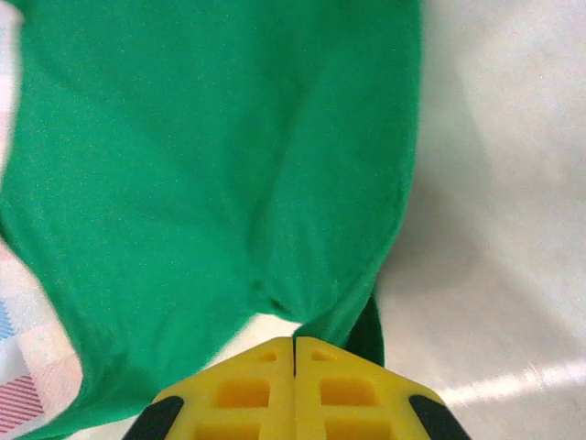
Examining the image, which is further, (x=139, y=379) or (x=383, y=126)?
(x=139, y=379)

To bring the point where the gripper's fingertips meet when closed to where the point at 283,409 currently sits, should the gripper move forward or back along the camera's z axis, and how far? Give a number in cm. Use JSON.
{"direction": "back", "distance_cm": 3.3}

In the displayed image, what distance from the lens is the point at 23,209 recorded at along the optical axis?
1.617 feet

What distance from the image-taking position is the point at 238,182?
232 mm

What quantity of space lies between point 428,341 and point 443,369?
15 millimetres

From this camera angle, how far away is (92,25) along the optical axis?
0.30 meters

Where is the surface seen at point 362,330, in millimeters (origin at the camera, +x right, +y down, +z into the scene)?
(41, 61, 202)

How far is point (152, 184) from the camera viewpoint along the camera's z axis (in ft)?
0.95

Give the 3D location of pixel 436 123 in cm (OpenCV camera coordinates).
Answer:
(6.6, -4.4, 16.0)

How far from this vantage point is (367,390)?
70 mm

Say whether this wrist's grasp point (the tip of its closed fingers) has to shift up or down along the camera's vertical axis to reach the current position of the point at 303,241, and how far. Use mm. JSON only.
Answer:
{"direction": "up", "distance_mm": 24}

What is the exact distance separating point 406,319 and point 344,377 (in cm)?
12.8

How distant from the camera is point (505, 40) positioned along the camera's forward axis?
0.454 feet

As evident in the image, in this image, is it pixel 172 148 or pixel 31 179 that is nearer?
pixel 172 148

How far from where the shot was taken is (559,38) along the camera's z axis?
129mm

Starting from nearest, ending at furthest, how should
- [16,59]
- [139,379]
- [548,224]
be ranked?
[548,224], [139,379], [16,59]

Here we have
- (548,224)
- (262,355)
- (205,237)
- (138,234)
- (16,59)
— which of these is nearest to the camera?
(262,355)

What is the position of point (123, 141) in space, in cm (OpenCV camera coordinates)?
(-14.1, -6.8, 30.4)

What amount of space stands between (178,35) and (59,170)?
0.25 metres

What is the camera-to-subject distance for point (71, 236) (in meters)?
0.41

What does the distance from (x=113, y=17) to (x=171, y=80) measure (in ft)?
0.29

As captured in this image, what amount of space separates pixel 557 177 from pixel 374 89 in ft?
0.27

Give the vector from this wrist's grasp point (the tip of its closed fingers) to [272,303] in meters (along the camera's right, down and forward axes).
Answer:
(-0.012, 0.018, 0.138)

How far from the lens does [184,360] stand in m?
0.32

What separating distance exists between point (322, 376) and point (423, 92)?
13.6 centimetres

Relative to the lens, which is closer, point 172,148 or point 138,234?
point 172,148

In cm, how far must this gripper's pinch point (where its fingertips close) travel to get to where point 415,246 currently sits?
10.6
